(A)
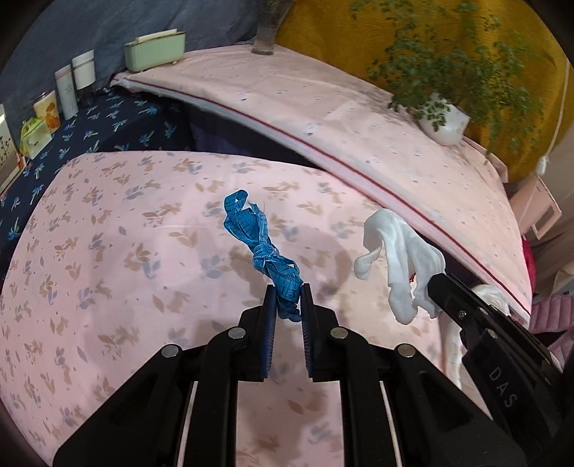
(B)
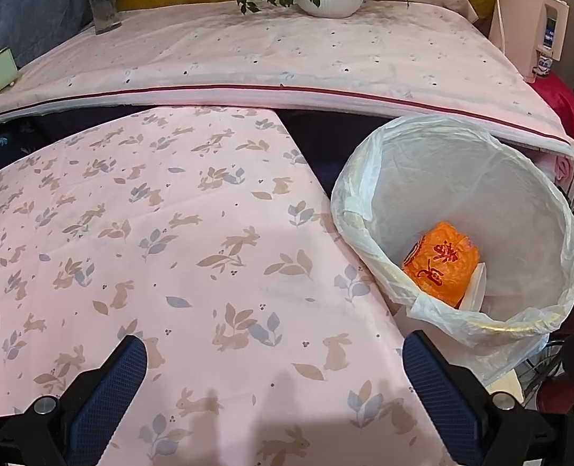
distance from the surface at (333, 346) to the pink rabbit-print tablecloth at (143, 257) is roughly 6.4 in
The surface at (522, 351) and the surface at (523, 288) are 4.6 in apart.
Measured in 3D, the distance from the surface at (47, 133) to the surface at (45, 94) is 9.9 in.
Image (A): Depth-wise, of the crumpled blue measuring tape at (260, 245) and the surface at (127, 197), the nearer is the crumpled blue measuring tape at (260, 245).
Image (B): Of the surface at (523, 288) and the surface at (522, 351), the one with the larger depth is the surface at (523, 288).
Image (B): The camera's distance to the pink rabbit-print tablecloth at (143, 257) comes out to 9.6 in.
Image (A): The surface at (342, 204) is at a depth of 12.0 in.
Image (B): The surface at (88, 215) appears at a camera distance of 11.1 in.
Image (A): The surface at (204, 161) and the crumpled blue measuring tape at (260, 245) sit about 8.7 in from each other.
